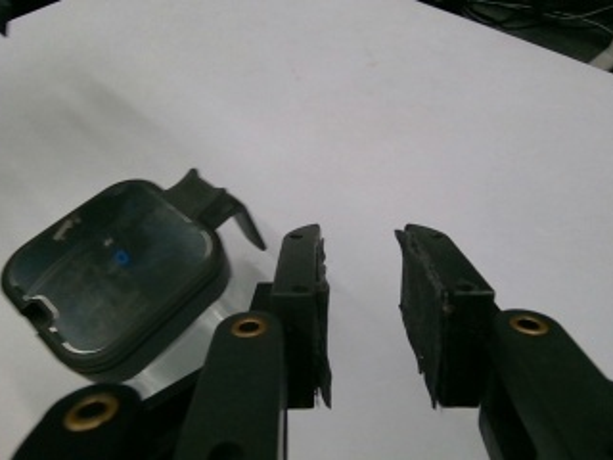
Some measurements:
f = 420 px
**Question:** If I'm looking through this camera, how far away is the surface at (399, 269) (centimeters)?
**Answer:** roughly 25.7 cm

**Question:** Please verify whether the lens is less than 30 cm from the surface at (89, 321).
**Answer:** yes

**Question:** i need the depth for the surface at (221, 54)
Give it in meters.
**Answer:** roughly 0.406 m

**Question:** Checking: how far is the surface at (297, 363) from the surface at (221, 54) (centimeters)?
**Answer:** roughly 39.2 cm

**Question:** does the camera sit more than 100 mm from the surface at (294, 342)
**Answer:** no

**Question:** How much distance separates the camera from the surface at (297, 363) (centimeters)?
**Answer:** roughly 7.5 cm

